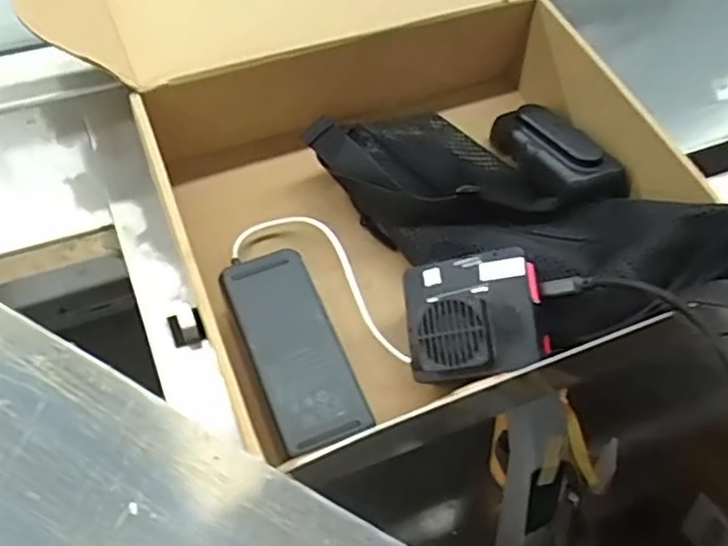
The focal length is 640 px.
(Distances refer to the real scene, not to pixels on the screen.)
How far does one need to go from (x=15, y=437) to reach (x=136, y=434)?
2.30 inches

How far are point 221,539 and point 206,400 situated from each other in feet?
0.427

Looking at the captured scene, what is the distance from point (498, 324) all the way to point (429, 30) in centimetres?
23.3

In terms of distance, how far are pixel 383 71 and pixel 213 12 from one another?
2.032 feet

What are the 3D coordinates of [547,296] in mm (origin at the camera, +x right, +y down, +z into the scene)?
(106, 14, 382)

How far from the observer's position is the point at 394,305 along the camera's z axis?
44.6 centimetres

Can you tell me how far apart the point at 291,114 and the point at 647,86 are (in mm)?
417

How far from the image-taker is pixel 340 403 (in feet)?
1.155

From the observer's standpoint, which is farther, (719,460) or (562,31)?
(719,460)

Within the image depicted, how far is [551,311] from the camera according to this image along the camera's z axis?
1.267ft

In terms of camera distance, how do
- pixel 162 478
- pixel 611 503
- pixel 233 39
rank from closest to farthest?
pixel 162 478 < pixel 611 503 < pixel 233 39

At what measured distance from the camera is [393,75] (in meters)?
0.503

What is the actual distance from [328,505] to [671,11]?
0.666 m

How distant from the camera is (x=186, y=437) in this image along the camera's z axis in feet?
0.897

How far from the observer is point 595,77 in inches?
19.09

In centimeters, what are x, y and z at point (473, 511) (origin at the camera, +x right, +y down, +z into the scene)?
(14.0, 30.6, 83.5)

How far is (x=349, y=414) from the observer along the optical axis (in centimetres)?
34.9

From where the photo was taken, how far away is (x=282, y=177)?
1.597 feet

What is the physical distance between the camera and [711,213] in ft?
1.261

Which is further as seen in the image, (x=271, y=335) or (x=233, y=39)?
(x=233, y=39)

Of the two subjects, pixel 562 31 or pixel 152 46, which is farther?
pixel 152 46

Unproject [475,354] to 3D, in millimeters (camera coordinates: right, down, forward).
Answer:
(61, 45, 361)

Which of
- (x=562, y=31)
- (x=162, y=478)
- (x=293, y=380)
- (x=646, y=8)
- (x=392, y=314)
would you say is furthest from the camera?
(x=646, y=8)
